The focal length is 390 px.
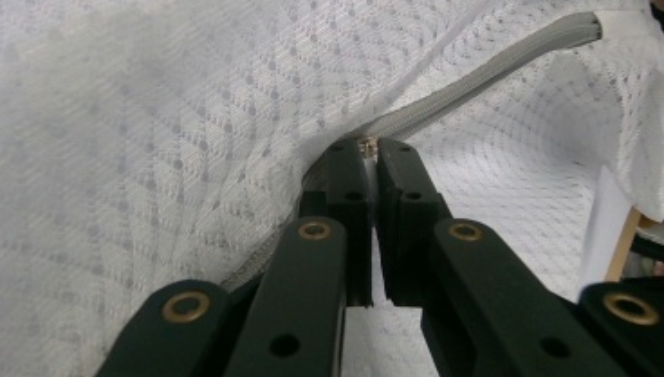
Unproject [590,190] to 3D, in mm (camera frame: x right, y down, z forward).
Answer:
(118, 1, 175)

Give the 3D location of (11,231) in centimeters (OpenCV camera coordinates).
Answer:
(-6.5, 0.9, 8.1)

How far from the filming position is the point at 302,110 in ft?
0.40

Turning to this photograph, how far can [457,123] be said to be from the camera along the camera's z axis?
14.0cm

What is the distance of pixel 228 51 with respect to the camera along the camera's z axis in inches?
4.53

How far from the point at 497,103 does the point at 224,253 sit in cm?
11.2

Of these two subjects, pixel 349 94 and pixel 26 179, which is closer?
pixel 26 179

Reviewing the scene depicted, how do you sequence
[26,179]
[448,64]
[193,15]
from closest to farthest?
[26,179] → [193,15] → [448,64]

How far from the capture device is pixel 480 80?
14.4 centimetres

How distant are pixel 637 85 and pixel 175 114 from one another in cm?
15.6

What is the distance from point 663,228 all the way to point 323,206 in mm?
1785

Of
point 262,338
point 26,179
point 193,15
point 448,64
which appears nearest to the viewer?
point 262,338

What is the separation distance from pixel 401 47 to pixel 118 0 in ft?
0.30

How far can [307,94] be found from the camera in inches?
4.95

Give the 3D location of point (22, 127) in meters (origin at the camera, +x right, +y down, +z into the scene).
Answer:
(-0.068, -0.013, 0.087)

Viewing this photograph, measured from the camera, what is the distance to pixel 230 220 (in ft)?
0.34

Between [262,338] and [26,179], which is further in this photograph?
[26,179]

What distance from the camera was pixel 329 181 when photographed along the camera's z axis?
0.305 ft

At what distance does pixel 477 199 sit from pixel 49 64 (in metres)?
0.13

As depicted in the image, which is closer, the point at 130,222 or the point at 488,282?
the point at 488,282

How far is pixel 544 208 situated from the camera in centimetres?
16.2

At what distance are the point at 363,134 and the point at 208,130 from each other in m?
0.05

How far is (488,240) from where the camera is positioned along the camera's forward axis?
2.83 inches
